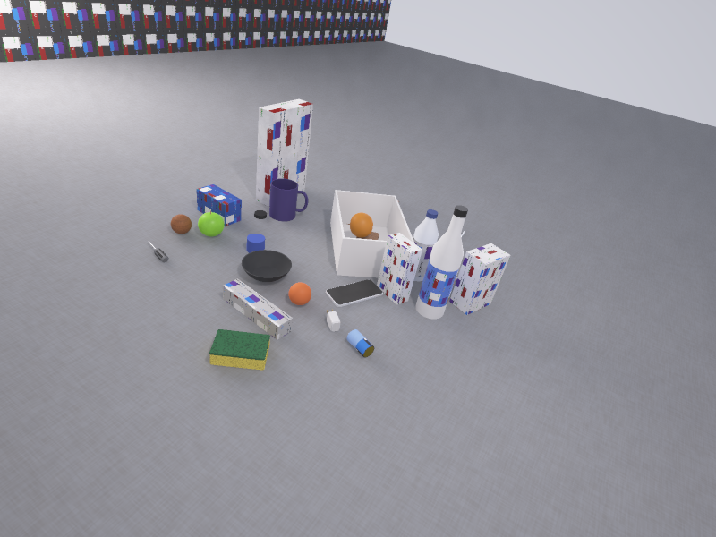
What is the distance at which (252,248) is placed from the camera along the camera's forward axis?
4.153 feet

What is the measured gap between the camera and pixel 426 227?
3.986 ft

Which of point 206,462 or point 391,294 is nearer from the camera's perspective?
point 206,462

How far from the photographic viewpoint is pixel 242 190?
1.60m

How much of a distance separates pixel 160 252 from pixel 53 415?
0.50 metres

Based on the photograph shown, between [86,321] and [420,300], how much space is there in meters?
0.77

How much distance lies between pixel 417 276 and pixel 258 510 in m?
0.76

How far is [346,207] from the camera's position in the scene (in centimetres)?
147.1

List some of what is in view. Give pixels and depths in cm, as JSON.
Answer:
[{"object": "bottle", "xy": [425, 242], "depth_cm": 122.5}, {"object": "cylinder", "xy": [255, 242], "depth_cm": 125.6}, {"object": "box", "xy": [258, 309], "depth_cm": 102.7}, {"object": "mug", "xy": [285, 200], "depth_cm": 141.8}]

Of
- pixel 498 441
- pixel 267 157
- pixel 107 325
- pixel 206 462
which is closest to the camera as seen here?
pixel 206 462

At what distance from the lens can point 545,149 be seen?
2.66m

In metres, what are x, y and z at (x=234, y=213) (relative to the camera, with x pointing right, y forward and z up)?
(-0.380, 1.382, 0.169)

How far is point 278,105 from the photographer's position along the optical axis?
56.12 inches

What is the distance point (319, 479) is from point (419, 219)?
105.7 cm

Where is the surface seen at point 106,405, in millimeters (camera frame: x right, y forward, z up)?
(-452, 810, -247)

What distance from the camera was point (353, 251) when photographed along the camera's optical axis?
122.1 cm

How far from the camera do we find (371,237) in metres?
1.38

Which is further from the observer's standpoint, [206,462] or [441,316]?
[441,316]
